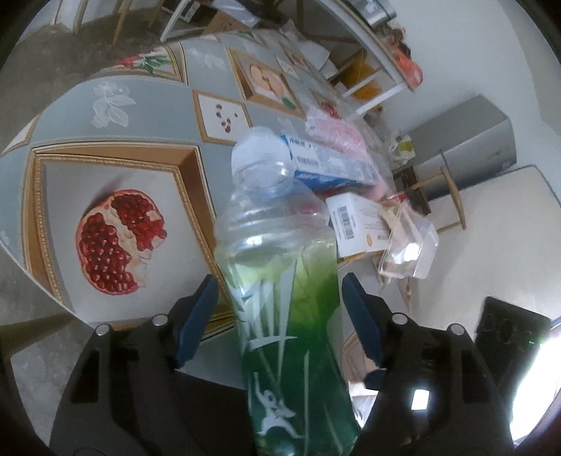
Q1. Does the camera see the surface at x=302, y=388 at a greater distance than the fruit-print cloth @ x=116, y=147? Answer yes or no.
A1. no

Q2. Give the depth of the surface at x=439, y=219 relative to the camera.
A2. 1587 millimeters

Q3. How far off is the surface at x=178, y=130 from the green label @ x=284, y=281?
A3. 137 millimeters

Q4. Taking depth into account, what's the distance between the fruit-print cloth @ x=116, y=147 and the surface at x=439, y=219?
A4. 2145 millimeters

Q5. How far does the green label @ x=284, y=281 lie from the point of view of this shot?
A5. 90 millimeters

